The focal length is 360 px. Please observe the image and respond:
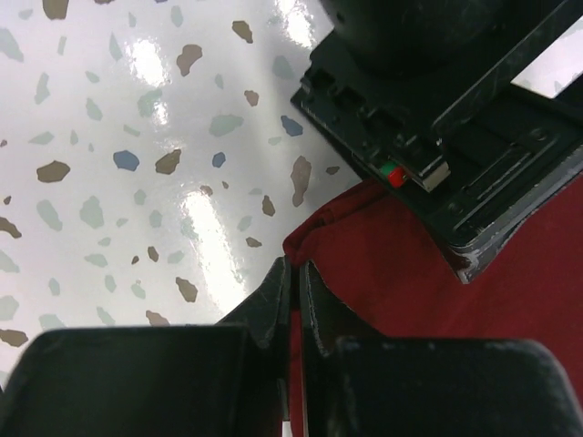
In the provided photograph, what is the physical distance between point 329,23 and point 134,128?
0.437 feet

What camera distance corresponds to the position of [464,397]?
30 mm

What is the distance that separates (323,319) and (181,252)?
0.17 m

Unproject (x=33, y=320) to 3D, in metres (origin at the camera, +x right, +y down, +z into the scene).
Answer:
(-0.174, 0.063, 0.232)

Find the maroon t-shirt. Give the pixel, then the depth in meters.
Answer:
[383, 274], 0.211 meters

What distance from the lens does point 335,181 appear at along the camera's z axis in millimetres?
227

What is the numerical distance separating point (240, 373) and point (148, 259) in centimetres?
21.4

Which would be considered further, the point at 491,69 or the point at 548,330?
the point at 548,330

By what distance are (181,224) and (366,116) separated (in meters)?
0.15

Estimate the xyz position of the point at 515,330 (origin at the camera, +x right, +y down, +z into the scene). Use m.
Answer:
(0.138, 0.068, 0.226)

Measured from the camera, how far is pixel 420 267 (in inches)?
8.43

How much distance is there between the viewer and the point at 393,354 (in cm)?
3.2

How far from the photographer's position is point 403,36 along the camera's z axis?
0.323 feet

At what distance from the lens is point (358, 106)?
5.06 inches

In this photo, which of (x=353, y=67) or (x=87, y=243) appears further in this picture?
(x=87, y=243)

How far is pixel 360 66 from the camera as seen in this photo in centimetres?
12.5

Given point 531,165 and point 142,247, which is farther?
point 142,247

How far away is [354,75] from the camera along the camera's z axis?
5.07 inches
